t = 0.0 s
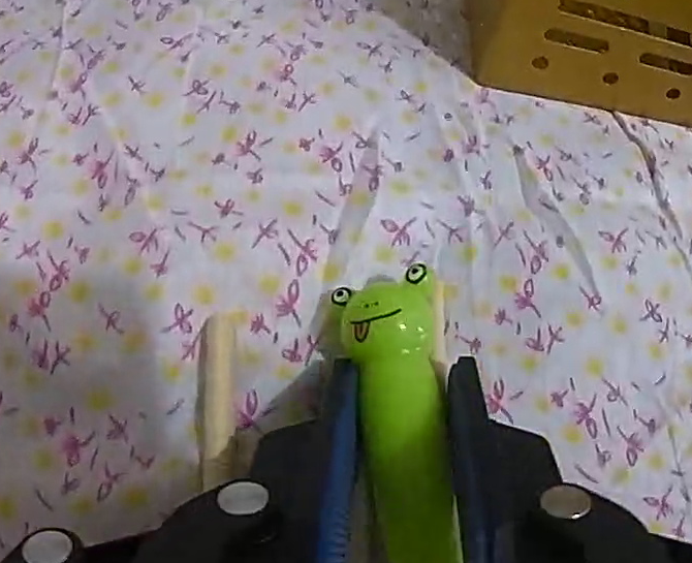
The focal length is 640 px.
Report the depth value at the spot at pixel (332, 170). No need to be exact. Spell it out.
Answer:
fifteen centimetres
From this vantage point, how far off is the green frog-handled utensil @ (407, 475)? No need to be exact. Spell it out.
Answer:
eleven centimetres
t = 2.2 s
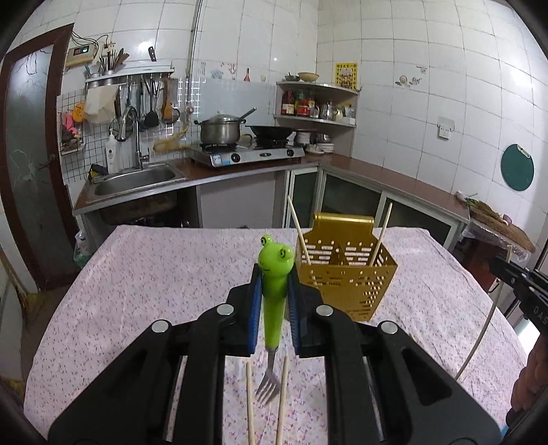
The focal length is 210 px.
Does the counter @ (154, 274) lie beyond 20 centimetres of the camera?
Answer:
yep
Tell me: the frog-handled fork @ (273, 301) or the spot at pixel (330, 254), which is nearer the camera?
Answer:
the frog-handled fork @ (273, 301)
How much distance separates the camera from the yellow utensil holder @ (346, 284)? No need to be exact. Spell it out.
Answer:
twenty-eight centimetres
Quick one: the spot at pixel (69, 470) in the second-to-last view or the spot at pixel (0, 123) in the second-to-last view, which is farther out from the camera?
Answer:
the spot at pixel (0, 123) in the second-to-last view
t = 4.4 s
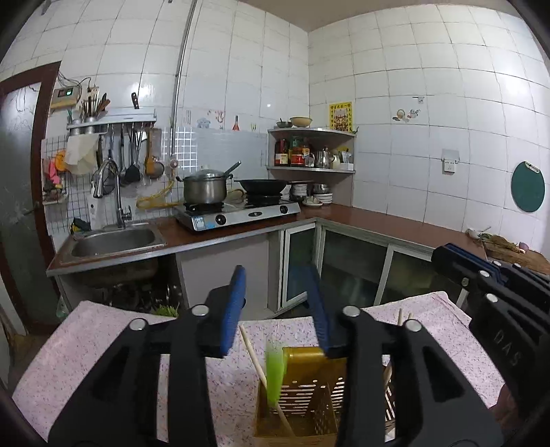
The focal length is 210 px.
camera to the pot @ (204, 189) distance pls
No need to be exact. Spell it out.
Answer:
one hundred four centimetres
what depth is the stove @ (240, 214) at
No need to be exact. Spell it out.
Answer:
one hundred eight centimetres
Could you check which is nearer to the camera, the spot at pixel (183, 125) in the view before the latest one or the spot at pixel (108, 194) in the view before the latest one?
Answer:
the spot at pixel (108, 194) in the view before the latest one
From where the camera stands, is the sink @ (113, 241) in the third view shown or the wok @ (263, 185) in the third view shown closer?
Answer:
the sink
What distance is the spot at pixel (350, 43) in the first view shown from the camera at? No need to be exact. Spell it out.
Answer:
seventeen centimetres
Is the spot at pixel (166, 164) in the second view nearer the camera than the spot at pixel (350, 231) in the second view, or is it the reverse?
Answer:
the spot at pixel (350, 231) in the second view
